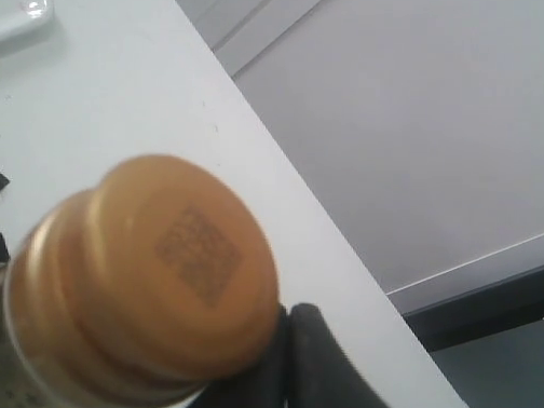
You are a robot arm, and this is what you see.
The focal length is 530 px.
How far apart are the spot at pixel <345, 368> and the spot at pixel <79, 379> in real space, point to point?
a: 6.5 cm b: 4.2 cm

b: 4.2 cm

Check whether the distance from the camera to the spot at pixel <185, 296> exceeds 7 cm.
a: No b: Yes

b: Yes

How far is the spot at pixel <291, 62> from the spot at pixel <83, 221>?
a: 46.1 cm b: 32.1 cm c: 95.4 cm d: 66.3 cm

c: 95.4 cm

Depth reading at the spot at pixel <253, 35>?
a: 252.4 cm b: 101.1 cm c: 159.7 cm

b: 101.1 cm

